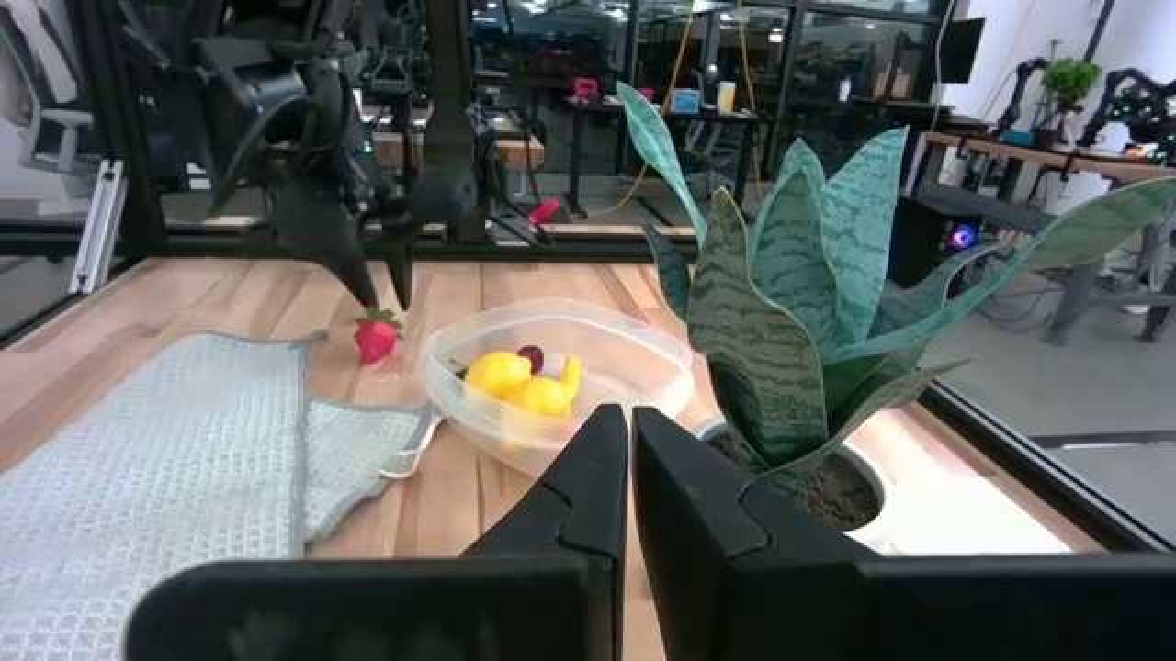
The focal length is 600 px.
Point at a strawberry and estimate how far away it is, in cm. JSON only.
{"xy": [377, 333], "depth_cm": 48.6}
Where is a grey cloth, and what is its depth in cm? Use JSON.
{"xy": [180, 480], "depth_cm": 33.5}
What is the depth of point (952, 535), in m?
0.350
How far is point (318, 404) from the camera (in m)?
0.424
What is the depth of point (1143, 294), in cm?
305.6
